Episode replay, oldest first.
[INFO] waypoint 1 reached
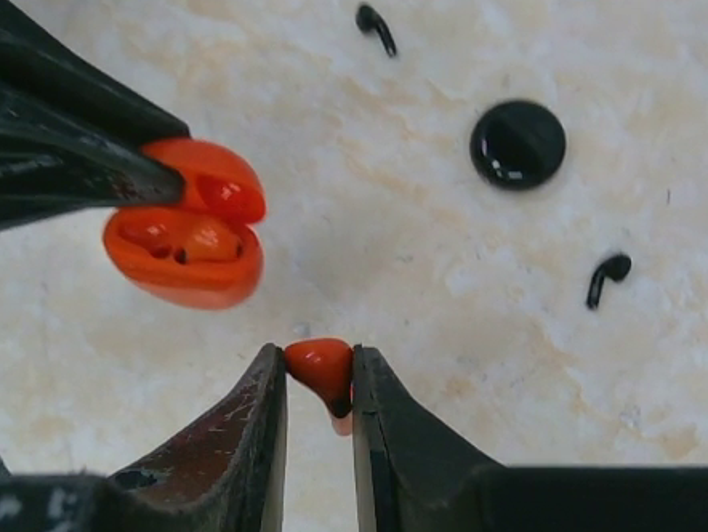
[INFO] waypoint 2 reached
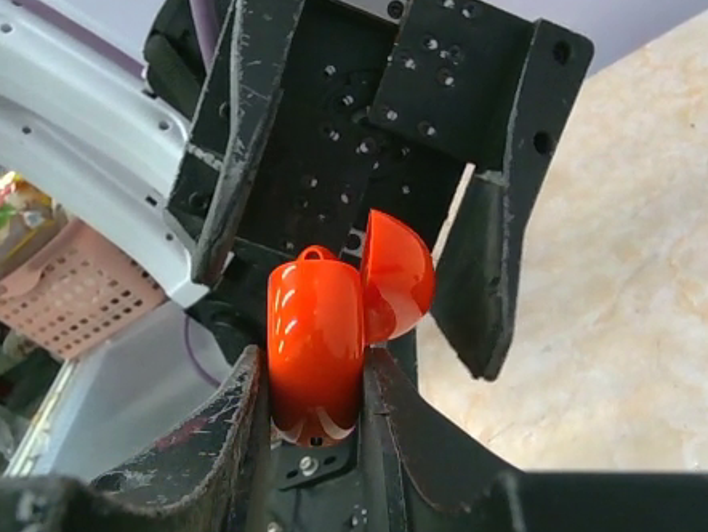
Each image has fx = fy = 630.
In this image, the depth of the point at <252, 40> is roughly 0.17m.
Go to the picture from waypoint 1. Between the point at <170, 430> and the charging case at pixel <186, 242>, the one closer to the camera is the charging case at pixel <186, 242>.
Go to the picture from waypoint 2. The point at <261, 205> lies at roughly 0.21m from the camera.
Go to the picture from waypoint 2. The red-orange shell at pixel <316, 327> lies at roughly 0.12m from the camera.
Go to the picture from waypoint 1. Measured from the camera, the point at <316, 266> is 0.33m away.
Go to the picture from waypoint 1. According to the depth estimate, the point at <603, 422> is 0.31m from the camera.
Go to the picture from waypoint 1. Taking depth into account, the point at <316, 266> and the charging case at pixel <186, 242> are 0.15m apart.
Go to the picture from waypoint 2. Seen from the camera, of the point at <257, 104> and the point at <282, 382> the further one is the point at <257, 104>.
